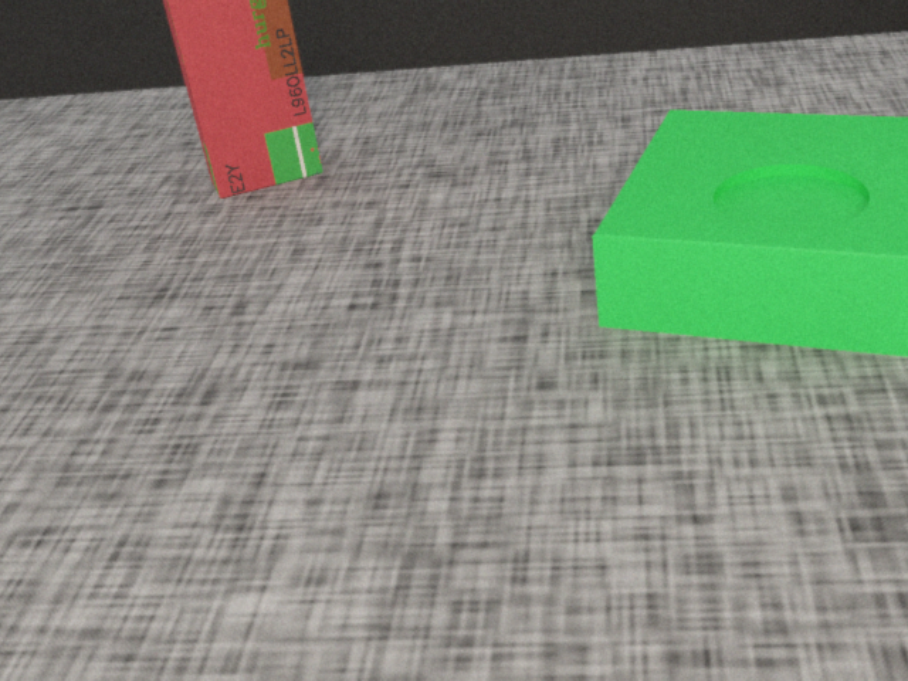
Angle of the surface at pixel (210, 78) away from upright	0 degrees
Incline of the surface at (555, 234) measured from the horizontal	0 degrees
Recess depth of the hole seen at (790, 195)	3 millimeters
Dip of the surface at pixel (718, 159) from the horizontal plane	0 degrees
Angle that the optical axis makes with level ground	32 degrees
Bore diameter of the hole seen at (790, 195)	38 millimeters
